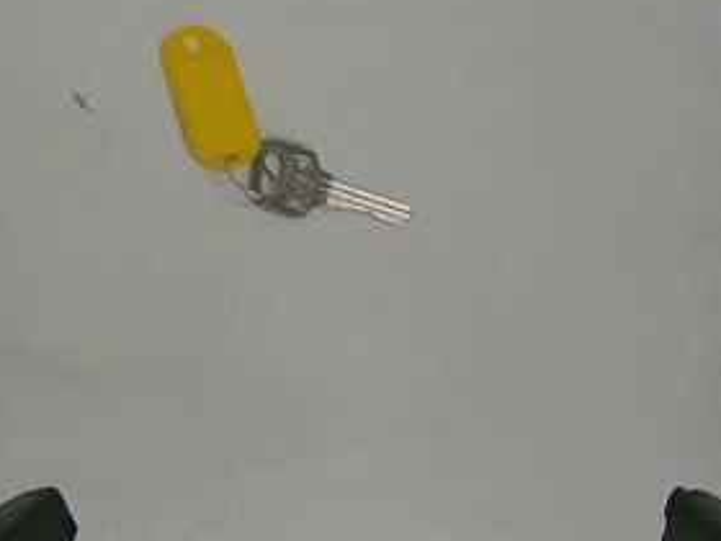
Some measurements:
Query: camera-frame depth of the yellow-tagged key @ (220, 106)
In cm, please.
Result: I'd estimate 31.1 cm.
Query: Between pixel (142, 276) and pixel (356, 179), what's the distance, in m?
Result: Around 0.077 m.
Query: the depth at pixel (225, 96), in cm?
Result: 31.3 cm or so.
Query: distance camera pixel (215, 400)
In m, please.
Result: 0.280 m from the camera.
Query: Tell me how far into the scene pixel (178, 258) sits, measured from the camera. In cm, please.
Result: The camera is 29.1 cm from pixel (178, 258).
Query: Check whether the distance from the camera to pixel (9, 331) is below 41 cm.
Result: Yes.
